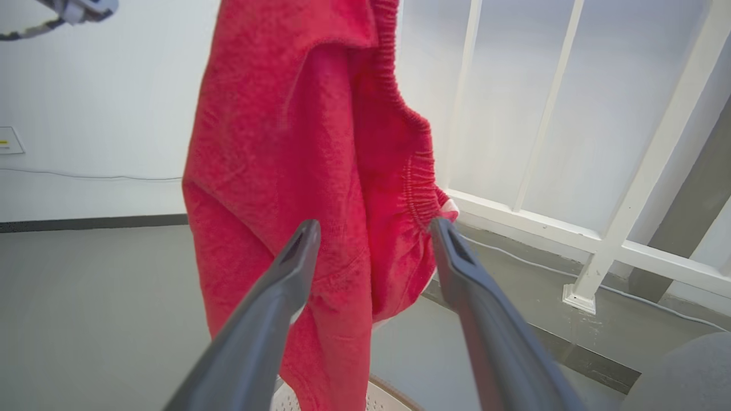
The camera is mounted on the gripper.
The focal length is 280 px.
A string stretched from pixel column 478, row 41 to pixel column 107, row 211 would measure 53in.
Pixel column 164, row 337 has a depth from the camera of 24in.
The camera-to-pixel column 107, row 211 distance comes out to 37in.
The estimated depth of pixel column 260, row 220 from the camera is 5in.
